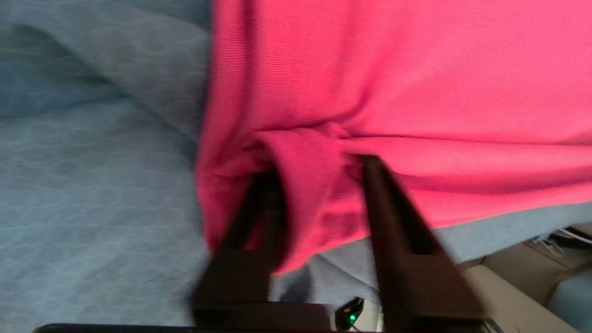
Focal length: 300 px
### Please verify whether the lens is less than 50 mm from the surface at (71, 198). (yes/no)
No.

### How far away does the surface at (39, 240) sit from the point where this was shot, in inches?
3.8 in.

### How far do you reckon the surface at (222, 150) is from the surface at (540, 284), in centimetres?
150.8 cm.

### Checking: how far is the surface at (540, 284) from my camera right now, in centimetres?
115.8 cm.

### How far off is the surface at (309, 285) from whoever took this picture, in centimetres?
16.4 cm.

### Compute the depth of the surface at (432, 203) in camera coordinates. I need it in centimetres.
15.4 cm.

